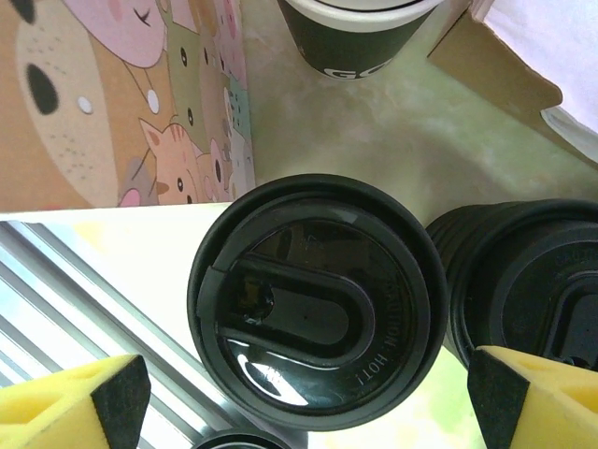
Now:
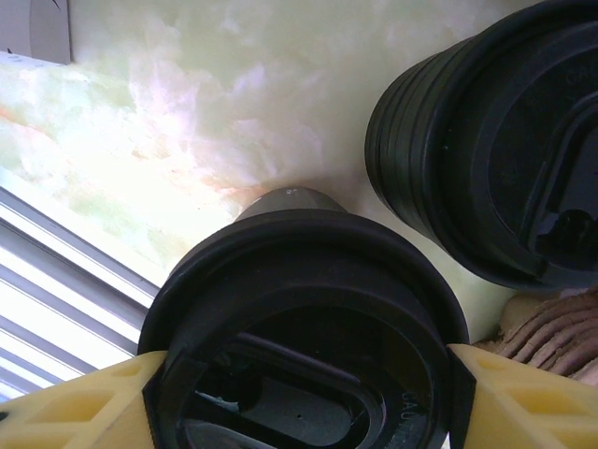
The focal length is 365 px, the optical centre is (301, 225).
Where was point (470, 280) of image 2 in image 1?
hidden
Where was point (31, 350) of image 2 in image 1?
hidden
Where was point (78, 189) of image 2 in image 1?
[173, 291]
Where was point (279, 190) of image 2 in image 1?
hidden
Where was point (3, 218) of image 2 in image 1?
[111, 310]
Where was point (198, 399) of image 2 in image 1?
on the gripper
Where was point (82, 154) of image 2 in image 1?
[180, 265]
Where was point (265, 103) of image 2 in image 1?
hidden
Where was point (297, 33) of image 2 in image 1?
hidden
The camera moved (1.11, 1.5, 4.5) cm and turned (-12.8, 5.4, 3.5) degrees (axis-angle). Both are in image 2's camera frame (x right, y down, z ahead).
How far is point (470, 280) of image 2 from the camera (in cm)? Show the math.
Same point in image 1: hidden, so can't triangulate
Depth ≈ 21.5 cm
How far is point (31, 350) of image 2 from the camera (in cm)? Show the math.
Same point in image 1: hidden, so can't triangulate
Depth ≈ 21.6 cm
